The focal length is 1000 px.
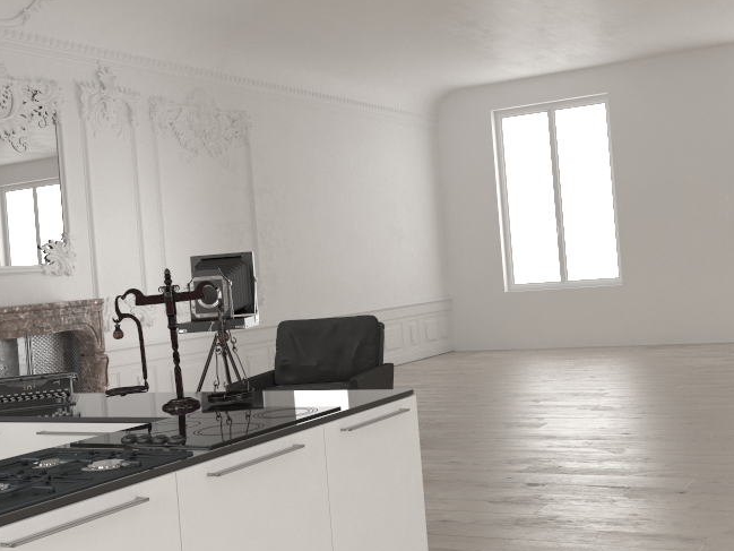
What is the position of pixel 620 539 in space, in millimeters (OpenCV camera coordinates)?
(1152, 1198, 4504)

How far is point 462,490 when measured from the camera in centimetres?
575

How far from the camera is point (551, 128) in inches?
550

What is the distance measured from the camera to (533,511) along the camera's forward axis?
5.12 meters

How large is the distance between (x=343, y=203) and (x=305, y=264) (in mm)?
1166

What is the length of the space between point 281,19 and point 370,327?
3.80 meters

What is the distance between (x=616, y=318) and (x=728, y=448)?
7.34 meters

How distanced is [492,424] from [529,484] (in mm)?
2183

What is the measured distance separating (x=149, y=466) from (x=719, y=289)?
11.5 metres

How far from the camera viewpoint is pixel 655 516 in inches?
190

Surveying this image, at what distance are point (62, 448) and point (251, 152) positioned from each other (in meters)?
8.29

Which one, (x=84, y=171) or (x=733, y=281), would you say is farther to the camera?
(x=733, y=281)

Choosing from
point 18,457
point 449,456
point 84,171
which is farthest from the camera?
point 84,171

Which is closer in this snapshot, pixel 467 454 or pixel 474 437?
pixel 467 454

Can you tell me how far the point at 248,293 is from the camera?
26.5 ft

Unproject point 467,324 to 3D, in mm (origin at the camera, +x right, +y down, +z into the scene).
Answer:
(1482, 714, 14635)

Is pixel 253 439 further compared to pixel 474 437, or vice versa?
pixel 474 437

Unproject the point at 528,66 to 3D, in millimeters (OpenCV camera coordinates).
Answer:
(2139, -2767, 13071)

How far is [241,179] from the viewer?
1074 centimetres

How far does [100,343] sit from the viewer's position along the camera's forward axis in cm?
828

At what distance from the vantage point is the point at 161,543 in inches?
93.6

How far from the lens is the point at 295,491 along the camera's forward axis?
112 inches

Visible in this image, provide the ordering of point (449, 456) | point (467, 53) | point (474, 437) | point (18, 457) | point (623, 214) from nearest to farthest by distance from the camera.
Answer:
1. point (18, 457)
2. point (449, 456)
3. point (474, 437)
4. point (467, 53)
5. point (623, 214)
